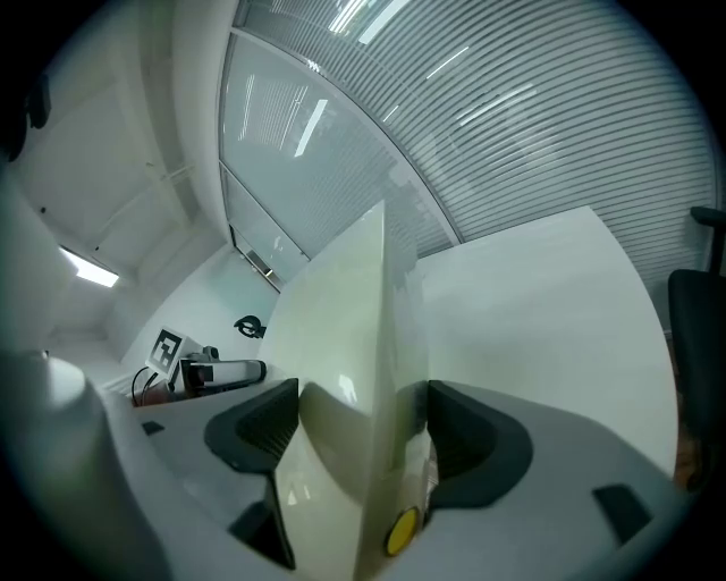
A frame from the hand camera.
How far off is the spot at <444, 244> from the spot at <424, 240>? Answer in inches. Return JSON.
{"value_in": 3.4}
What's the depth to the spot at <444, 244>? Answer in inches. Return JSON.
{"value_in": 26.3}
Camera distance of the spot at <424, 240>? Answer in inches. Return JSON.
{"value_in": 28.0}
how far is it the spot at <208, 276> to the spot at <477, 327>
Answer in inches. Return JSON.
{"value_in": 143.1}
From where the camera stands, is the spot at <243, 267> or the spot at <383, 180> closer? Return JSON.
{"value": "spot at <383, 180>"}
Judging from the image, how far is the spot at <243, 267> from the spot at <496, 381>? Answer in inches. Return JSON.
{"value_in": 140.4}
